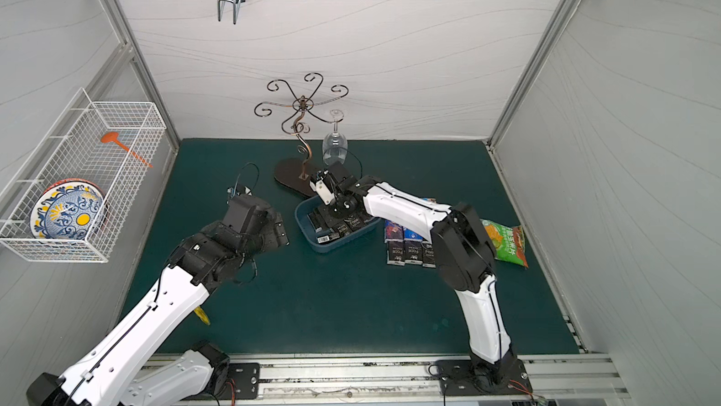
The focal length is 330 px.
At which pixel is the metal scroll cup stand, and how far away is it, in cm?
(296, 124), 95.9 cm
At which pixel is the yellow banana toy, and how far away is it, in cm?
(198, 311), 80.1 cm
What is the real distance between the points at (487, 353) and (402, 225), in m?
0.296
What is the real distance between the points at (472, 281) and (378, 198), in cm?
22.4
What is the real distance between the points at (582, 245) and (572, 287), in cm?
32.6
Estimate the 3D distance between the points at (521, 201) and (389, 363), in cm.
70.8
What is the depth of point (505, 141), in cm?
122.8
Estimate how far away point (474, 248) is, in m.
0.574
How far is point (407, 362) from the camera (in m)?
0.789
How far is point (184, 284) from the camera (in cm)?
46.9
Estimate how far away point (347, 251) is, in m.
0.964
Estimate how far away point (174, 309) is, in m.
0.450
